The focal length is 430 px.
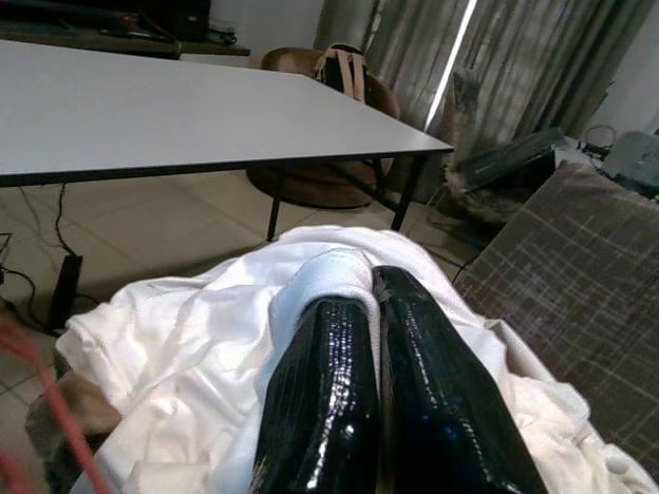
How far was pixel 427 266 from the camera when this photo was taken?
37.2 centimetres

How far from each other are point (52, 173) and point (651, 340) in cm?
72.8

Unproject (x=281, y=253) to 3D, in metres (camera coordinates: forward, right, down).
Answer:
(0.388, -0.044, 0.006)

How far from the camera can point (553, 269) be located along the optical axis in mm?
538

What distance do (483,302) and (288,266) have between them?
0.332 metres

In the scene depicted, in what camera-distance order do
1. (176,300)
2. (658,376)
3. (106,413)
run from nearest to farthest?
(106,413)
(176,300)
(658,376)

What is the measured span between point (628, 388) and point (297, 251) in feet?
1.260

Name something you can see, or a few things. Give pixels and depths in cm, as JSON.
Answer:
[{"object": "garment", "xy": [204, 321], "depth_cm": 32.3}]

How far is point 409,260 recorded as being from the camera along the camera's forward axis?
14.57 inches

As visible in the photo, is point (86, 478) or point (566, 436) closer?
point (86, 478)

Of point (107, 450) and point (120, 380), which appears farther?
point (120, 380)

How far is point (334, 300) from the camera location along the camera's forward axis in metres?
0.079

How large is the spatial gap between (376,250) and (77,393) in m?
0.243

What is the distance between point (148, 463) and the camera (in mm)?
226

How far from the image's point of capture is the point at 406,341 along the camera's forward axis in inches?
2.77

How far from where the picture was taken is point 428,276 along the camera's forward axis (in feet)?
1.197

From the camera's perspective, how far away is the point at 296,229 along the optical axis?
42.1cm

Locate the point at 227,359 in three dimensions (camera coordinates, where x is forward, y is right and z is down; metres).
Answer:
(0.253, -0.060, 0.066)
